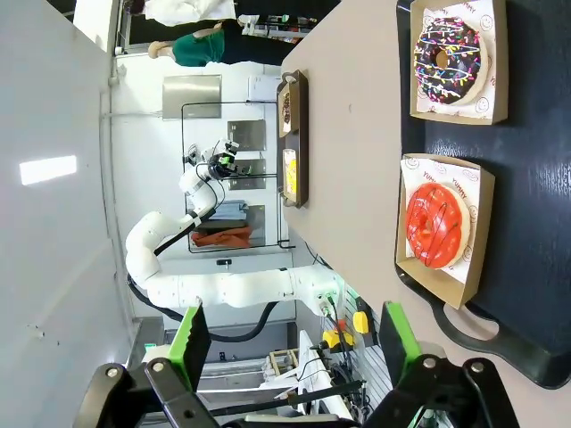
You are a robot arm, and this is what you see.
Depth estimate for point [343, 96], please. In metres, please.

Maybe 0.59 m.

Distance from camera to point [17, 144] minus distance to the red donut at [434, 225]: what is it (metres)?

by 1.50 m

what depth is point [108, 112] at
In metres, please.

Point [108, 112] sits about 3.87 m away.

